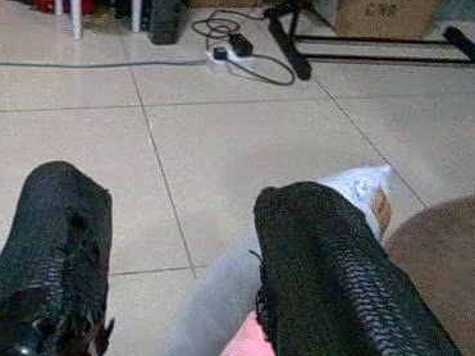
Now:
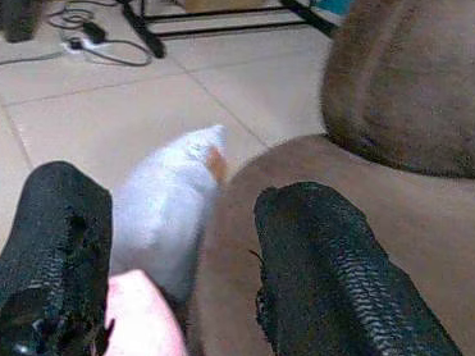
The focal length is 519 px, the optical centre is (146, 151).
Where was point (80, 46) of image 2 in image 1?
[224, 57]
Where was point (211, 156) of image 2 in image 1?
[378, 200]
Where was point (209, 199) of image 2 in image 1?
hidden
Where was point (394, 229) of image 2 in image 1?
out of view
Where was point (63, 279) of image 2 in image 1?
on the gripper
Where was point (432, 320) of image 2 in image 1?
on the gripper
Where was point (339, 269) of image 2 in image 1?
on the gripper
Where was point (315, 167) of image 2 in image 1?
out of view
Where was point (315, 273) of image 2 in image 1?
on the gripper
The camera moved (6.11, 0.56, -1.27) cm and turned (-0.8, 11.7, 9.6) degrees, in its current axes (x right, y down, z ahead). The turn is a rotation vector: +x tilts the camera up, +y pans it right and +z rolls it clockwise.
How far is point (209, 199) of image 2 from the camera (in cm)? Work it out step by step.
Same point in image 1: hidden, so can't triangulate
Depth by eye ~ 60.7 cm
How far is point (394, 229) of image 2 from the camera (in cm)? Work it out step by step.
Same point in image 1: out of view, so can't triangulate
Depth by eye ~ 50.2 cm
